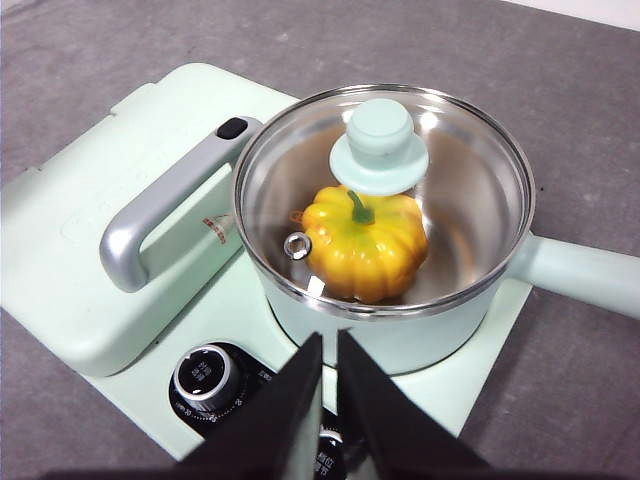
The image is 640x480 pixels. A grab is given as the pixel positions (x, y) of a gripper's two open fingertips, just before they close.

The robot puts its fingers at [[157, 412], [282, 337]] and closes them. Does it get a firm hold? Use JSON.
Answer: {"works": false, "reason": "blocked"}

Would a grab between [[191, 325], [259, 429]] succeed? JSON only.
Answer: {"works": true}

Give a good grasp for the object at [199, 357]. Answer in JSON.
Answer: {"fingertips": [[177, 339], [253, 425]]}

